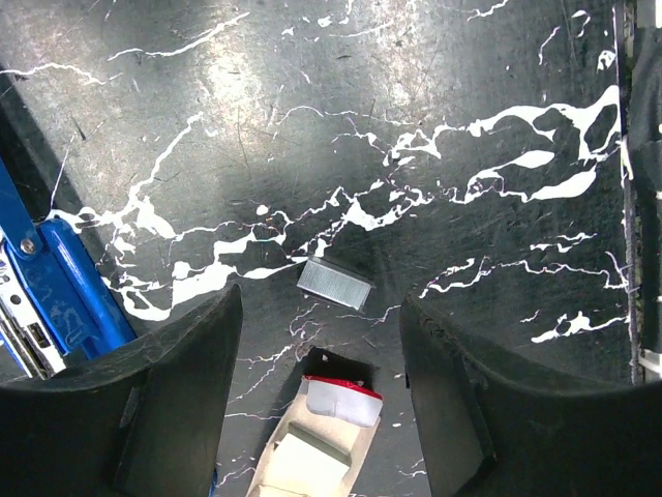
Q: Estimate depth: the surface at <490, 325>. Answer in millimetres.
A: Roughly 181 mm
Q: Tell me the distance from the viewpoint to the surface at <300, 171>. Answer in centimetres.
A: Roughly 16 cm
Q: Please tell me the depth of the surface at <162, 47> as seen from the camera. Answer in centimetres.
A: Roughly 15 cm
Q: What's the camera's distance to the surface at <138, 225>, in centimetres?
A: Roughly 17 cm
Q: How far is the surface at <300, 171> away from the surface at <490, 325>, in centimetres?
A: Roughly 11 cm
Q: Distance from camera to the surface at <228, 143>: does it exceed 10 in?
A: Nope
